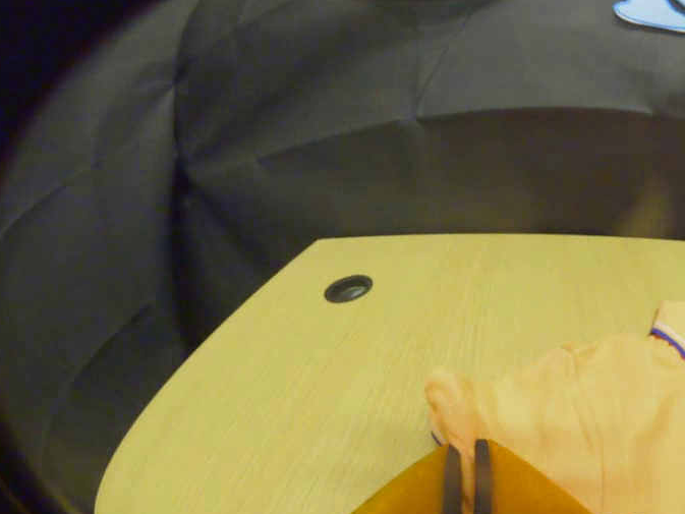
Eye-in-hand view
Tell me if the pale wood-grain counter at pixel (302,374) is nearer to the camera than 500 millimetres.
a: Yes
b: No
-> a
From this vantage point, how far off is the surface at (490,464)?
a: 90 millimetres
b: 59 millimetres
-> a
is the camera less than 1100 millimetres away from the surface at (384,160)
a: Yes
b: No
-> a
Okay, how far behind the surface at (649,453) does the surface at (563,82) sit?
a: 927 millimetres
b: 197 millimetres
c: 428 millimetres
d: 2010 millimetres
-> b
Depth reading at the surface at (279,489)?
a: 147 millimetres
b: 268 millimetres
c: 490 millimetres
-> a
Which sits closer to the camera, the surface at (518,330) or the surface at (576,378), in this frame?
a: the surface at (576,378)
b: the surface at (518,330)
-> a
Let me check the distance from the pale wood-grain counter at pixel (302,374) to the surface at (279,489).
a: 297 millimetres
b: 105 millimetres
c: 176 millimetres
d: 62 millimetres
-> b
